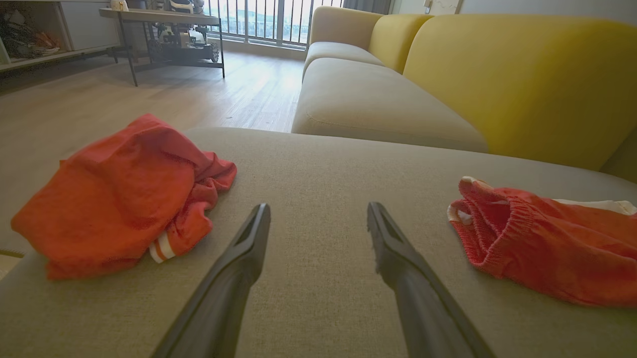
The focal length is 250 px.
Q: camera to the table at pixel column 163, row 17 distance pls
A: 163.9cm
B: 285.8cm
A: A: 163.9cm
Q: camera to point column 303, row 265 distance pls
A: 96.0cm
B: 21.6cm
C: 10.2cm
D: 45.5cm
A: B: 21.6cm
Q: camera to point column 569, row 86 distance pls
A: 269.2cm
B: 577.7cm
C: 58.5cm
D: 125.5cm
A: C: 58.5cm
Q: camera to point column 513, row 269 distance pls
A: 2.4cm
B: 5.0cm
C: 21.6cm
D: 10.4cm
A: C: 21.6cm
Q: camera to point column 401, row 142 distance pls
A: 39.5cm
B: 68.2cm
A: B: 68.2cm
